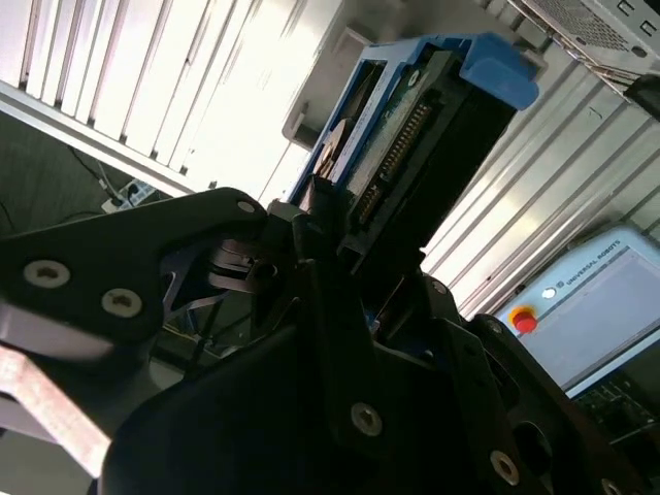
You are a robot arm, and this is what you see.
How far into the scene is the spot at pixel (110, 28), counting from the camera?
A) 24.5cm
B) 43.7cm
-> B
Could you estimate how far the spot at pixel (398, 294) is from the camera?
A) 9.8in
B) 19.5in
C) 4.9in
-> C
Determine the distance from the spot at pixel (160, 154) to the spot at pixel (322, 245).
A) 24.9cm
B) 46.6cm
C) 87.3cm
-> B
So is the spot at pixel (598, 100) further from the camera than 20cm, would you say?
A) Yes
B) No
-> A
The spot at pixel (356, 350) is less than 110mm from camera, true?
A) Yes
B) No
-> A
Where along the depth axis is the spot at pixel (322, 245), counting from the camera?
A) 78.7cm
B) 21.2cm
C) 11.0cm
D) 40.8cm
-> C
